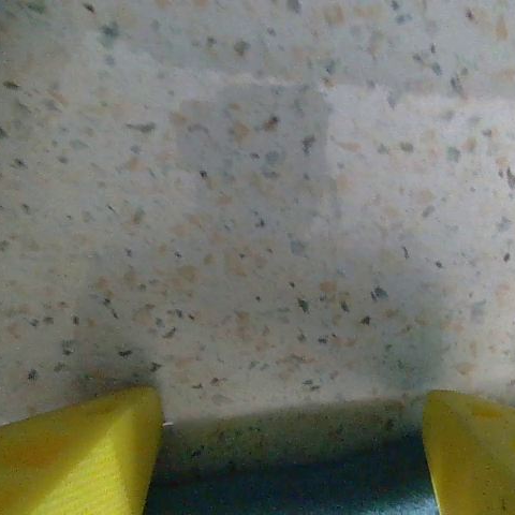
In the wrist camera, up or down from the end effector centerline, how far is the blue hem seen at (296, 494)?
0.02 metres down
